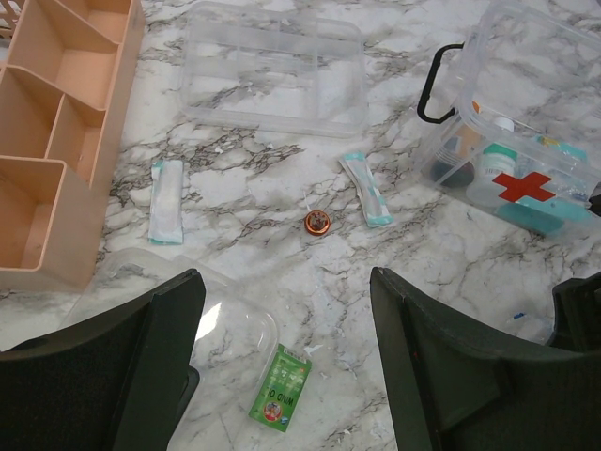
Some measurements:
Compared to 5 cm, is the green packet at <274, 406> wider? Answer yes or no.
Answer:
No.
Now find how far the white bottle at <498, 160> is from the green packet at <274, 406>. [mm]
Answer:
296 mm.
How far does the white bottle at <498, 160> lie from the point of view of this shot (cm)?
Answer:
34.1 cm.
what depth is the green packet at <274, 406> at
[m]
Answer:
0.301 m.
